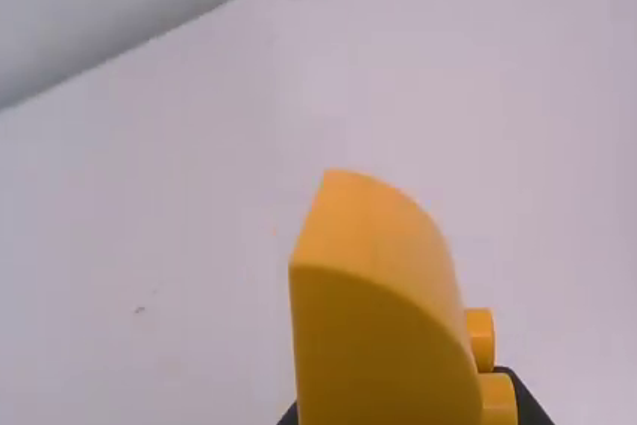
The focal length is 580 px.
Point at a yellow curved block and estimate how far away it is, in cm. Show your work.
Pixel: (387, 378)
Edge pixels: (296, 365), (470, 354)
Size in pixels = sqrt((470 - 296)**2 + (365 - 354)**2) = 174 px
Physical size ~ 2.0 cm
Distance from the camera = focal length * physical size / size in pixels = 580 * 2.0 / 174 = 6.7 cm
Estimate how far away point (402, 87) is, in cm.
35.1
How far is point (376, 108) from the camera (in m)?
0.34
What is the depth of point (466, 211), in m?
0.30
